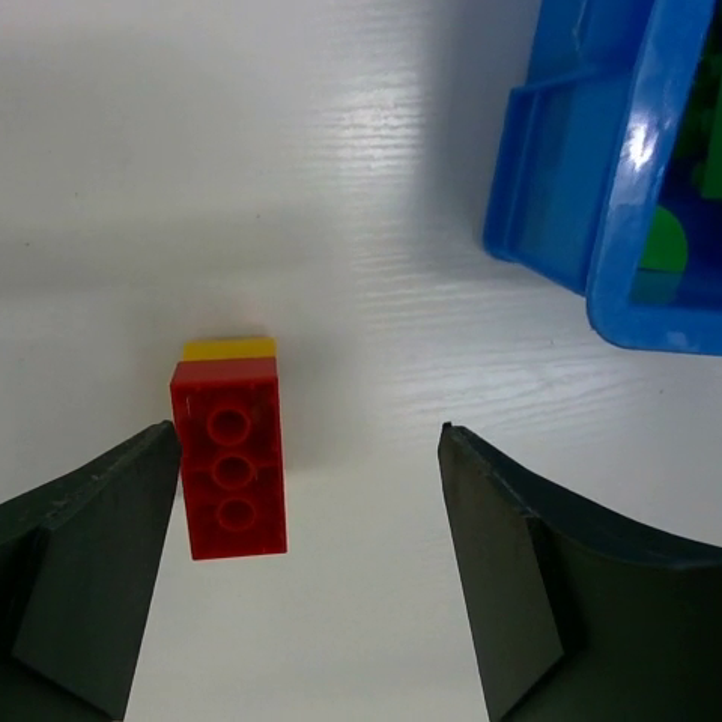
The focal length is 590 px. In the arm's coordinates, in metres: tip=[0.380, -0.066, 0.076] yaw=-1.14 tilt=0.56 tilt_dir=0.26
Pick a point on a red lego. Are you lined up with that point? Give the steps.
Red lego: at (223, 399)
Going straight down, the gripper lands at: (293, 351)
Error right in the picture: about -0.023 m
Error up in the picture: about 0.001 m
Picture right, in the arm's axes = (cos(yaw), sin(yaw)) = (cos(-1.14), sin(-1.14)) = (0.418, -0.909)
Picture up, in the arm's axes = (-sin(yaw), cos(yaw)) = (0.909, 0.418)
Move = error right * picture right + error up * picture up = -0.023 * (0.418, -0.909) + 0.001 * (0.909, 0.418) = (-0.009, 0.021) m
Target = tip + move = (0.380, -0.066) + (-0.009, 0.021) = (0.371, -0.045) m
Length of the move = sqrt((-0.009)^2 + 0.021^2) = 0.023 m
Lined up (within 0.02 m)? 0.023 >= 0.02, so no
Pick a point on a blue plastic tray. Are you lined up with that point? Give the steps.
Blue plastic tray: at (593, 119)
Going straight down, the gripper lands at: (293, 351)
Error right in the picture: about 0.074 m
Error up in the picture: about 0.076 m
Picture right, in the arm's axes = (cos(yaw), sin(yaw)) = (cos(-1.14), sin(-1.14)) = (0.418, -0.909)
Picture up, in the arm's axes = (-sin(yaw), cos(yaw)) = (0.909, 0.418)
Move = error right * picture right + error up * picture up = 0.074 * (0.418, -0.909) + 0.076 * (0.909, 0.418) = (0.100, -0.035) m
Target = tip + move = (0.380, -0.066) + (0.100, -0.035) = (0.480, -0.101) m
Length of the move = sqrt(0.100^2 + (-0.035)^2) = 0.106 m
Lined up (within 0.02 m)? 0.106 >= 0.02, so no
